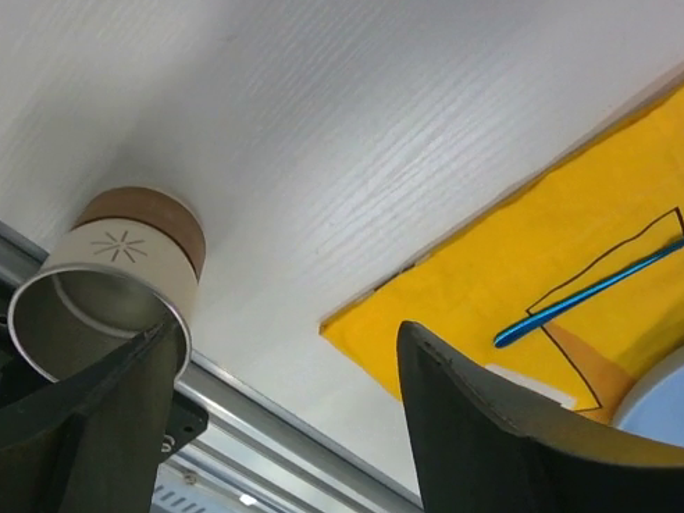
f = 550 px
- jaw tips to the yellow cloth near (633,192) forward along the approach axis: 12 centimeters.
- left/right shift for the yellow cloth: Right 17 centimeters.
